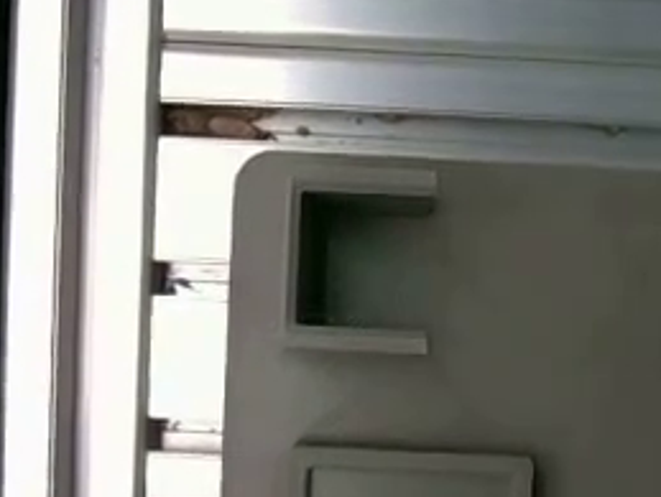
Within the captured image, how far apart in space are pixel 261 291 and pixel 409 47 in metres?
0.07

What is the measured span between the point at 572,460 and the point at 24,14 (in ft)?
0.58

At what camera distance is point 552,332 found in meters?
0.25

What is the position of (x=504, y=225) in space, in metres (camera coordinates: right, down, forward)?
(0.043, -0.005, 0.251)

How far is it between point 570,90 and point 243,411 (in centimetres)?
11.5

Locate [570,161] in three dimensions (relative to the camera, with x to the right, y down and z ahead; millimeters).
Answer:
(62, -22, 261)

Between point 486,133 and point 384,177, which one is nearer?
point 384,177

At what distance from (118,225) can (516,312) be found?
0.337ft

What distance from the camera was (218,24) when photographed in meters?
0.27

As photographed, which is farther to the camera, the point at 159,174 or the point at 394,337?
the point at 159,174

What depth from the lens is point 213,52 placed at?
0.868 ft

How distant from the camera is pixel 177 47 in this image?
0.871ft

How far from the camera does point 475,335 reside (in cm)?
24.8

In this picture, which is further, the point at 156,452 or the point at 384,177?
the point at 156,452

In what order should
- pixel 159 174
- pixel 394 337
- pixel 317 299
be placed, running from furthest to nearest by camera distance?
1. pixel 159 174
2. pixel 317 299
3. pixel 394 337

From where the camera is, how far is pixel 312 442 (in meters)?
0.25

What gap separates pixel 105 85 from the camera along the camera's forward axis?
0.871 feet

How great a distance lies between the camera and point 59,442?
10.18 inches

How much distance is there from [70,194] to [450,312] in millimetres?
101

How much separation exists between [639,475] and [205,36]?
0.510 feet

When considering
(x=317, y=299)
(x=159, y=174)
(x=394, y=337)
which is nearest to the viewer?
(x=394, y=337)

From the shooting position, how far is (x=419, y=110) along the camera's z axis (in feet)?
0.86

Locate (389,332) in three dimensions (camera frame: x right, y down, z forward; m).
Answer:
(0.013, 0.018, 0.215)
